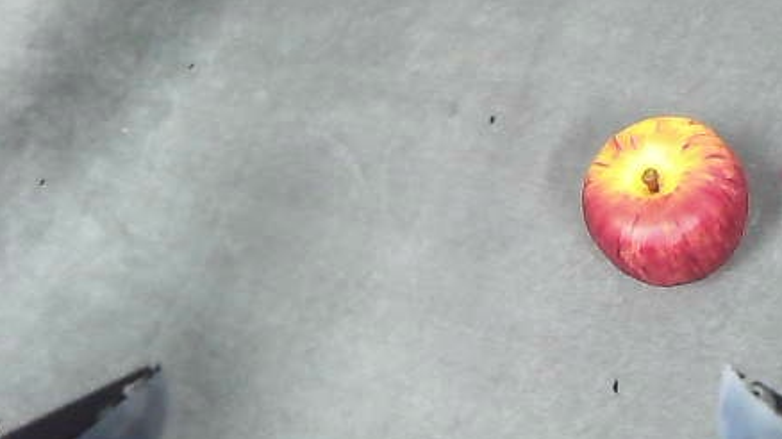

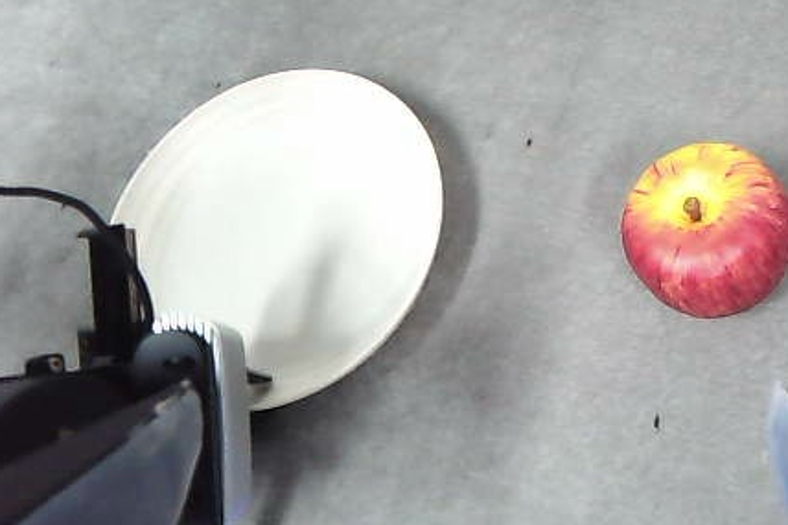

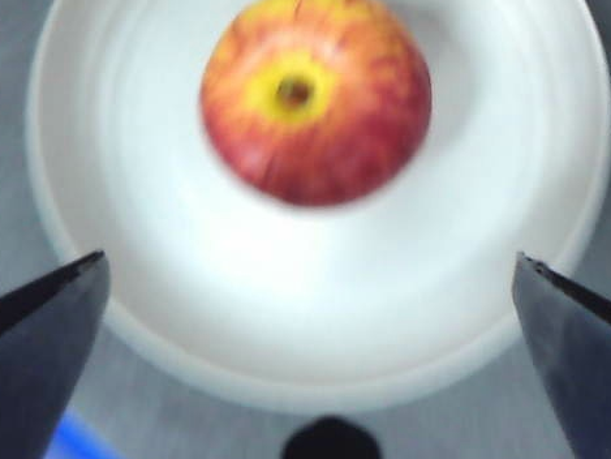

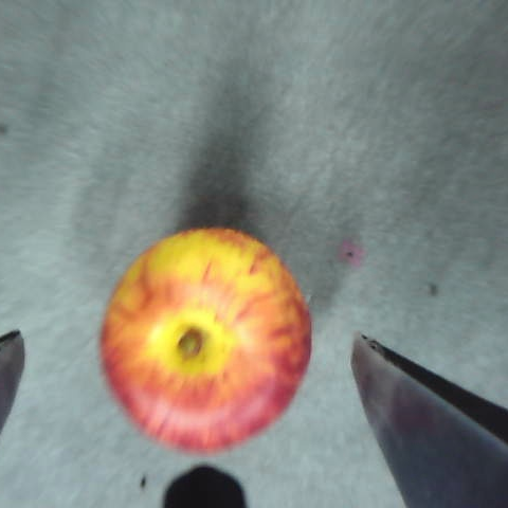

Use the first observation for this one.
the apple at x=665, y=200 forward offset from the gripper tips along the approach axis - 20 centimetres
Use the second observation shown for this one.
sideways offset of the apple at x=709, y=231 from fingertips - right 8 centimetres
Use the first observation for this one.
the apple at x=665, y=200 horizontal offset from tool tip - right 9 centimetres
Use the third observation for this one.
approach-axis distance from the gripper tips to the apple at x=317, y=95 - 4 centimetres
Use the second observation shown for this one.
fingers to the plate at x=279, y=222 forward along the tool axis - 33 centimetres
